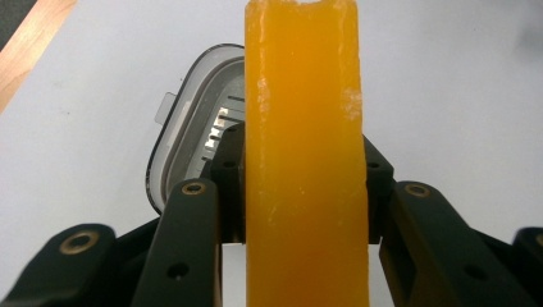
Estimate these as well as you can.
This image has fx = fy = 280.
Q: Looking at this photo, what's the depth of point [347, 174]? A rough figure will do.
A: I'd estimate 7 centimeters.
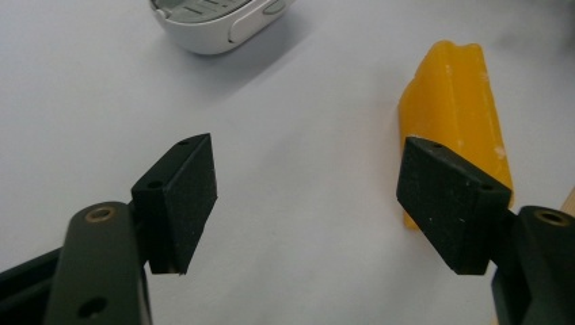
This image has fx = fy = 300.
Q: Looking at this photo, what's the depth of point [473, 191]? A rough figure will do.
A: I'd estimate 7 centimeters.
